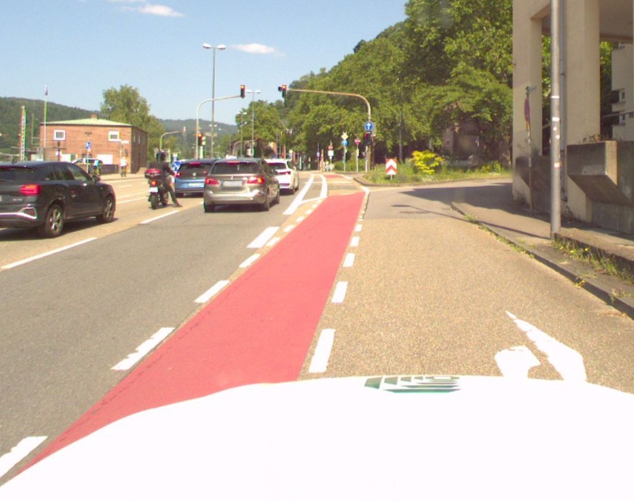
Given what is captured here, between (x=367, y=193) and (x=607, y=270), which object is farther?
(x=367, y=193)

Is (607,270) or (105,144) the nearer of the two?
(607,270)

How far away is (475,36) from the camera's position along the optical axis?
41.3 m

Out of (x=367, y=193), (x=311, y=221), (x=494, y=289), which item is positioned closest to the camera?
(x=494, y=289)

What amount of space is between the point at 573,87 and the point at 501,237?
4288 millimetres

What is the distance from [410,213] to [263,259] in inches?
284

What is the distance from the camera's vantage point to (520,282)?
6.87m

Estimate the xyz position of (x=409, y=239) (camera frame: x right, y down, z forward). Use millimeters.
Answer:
(1743, -200, 10690)

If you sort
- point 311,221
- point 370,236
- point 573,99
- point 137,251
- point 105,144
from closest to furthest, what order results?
point 137,251, point 370,236, point 573,99, point 311,221, point 105,144

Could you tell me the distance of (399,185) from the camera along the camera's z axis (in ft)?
93.8

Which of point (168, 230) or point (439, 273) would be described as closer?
point (439, 273)

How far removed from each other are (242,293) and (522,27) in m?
12.8

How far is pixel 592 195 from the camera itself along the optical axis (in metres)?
11.4

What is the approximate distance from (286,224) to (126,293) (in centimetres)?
678

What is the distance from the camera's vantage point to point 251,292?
274 inches

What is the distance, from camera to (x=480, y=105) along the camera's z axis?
103ft

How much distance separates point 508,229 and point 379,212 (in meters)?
5.10

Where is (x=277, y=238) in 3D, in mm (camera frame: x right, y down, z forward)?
(-660, -270, 11409)

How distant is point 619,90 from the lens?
1867cm

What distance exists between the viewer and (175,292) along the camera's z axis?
7.25m

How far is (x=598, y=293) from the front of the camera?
6.15 meters

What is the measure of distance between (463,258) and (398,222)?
496 cm

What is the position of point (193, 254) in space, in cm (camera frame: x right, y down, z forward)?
(-189, 1, 988)
